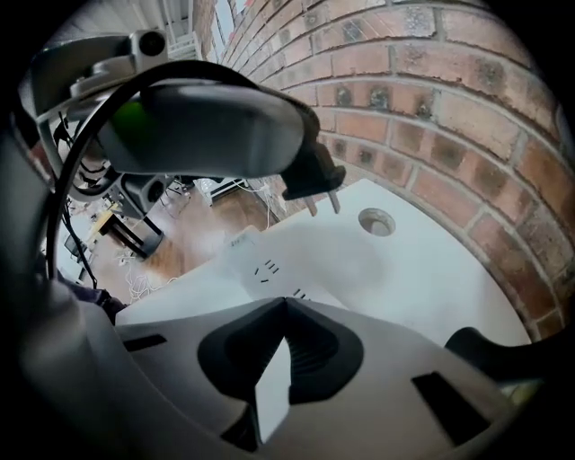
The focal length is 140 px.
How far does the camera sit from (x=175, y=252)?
122.9 cm

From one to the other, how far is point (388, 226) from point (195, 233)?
5.502 ft

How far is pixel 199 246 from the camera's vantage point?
122.7cm

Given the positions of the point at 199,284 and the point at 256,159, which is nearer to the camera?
the point at 256,159

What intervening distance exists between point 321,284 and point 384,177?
23.2 cm

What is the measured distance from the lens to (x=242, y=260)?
148 mm

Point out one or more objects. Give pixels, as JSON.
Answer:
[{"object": "plug", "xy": [312, 172]}]

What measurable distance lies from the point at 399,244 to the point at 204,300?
0.841 ft

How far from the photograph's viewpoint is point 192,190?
215.8 cm

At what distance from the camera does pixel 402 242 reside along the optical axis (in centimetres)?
15.1

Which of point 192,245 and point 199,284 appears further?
point 192,245

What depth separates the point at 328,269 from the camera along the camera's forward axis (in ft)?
0.486

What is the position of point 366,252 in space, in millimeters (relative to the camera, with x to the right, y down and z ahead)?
(99, 30, 154)

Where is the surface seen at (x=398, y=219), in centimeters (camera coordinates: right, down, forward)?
(17.3, -1.3, 17.5)

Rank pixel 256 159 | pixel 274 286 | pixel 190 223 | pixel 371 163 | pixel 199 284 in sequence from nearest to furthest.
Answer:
pixel 256 159, pixel 274 286, pixel 199 284, pixel 371 163, pixel 190 223

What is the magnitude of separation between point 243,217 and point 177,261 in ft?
2.728

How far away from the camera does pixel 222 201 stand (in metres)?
1.681

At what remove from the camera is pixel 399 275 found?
0.125 meters
